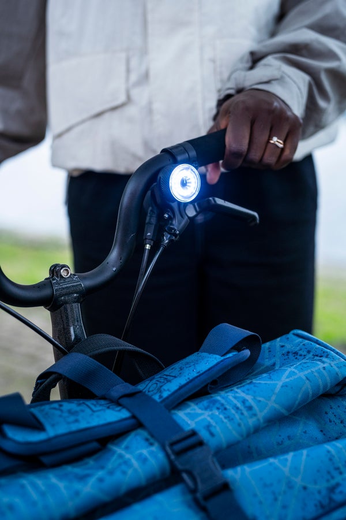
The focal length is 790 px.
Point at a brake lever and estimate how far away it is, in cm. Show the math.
Pixel: (221, 209)
Endpoints: (185, 204), (258, 215)
Apparent size = √((258 - 185)² + (215 - 204)²) = 74 px
Real size ≈ 9.2 cm
Distance = focal length · real size / apparent size = 790 · 9.2 / 74 = 98.2 cm
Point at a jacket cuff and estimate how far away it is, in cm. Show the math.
Pixel: (272, 84)
Endpoints: (228, 79), (307, 89)
Apparent size = √((307 - 228)² + (89 - 79)²) = 80 px
Real size ≈ 11.6 cm
Distance = focal length · real size / apparent size = 790 · 11.6 / 80 = 114.5 cm
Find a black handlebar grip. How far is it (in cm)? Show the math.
Pixel: (209, 147)
Endpoints: (196, 156), (225, 132)
Apparent size = √((225 - 196)² + (156 - 132)²) = 38 px
Real size ≈ 4.8 cm
Distance = focal length · real size / apparent size = 790 · 4.8 / 38 = 99.8 cm
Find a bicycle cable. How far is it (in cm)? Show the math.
Pixel: (135, 305)
Endpoints: (113, 371), (161, 244)
Apparent size = √((161 - 113)² + (371 - 244)²) = 136 px
Real size ≈ 16.3 cm
Distance = focal length · real size / apparent size = 790 · 16.3 / 136 = 94.7 cm
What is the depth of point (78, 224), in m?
1.359
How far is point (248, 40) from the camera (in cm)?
127.1
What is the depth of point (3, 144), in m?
1.430
